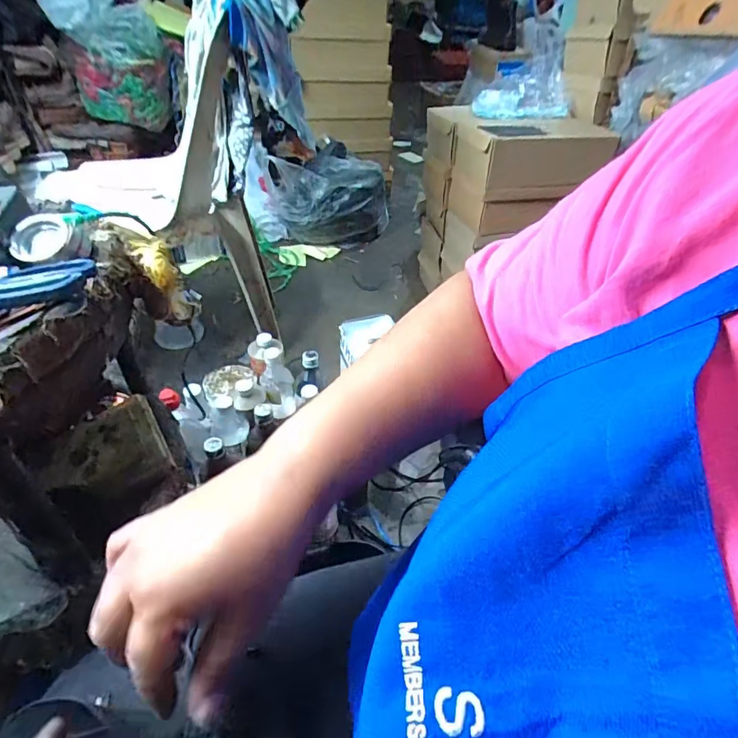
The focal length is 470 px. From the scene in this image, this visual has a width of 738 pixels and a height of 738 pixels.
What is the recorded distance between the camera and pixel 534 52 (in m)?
2.070

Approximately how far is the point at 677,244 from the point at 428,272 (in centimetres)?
129.5

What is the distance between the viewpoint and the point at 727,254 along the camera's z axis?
0.161 metres

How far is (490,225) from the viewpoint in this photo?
3.436ft

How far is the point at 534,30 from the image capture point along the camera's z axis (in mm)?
1966

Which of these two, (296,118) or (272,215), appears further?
(272,215)

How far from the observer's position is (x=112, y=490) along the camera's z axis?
53.2cm

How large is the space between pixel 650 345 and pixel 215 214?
896 mm

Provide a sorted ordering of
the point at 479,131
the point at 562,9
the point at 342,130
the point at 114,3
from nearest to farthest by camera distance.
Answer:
the point at 479,131 → the point at 114,3 → the point at 342,130 → the point at 562,9

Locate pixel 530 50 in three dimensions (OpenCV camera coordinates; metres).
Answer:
(0.715, -1.411, 2.019)

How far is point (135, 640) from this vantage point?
8.76 inches

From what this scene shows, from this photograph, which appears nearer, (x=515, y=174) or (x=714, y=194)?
(x=714, y=194)

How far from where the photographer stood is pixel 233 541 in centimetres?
23.2

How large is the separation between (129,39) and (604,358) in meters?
1.672

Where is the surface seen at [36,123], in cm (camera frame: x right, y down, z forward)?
(-96.7, -71.5, 138.9)

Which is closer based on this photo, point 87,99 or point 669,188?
point 669,188

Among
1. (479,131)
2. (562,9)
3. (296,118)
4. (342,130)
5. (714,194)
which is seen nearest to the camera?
(714,194)

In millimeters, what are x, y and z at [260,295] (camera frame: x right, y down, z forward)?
(-234, -161, 1029)

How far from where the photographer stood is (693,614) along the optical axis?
0.135 m

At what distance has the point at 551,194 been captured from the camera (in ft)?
3.437

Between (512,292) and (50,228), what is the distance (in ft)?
1.298

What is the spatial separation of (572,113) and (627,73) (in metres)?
0.144

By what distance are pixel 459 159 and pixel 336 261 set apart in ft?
2.139
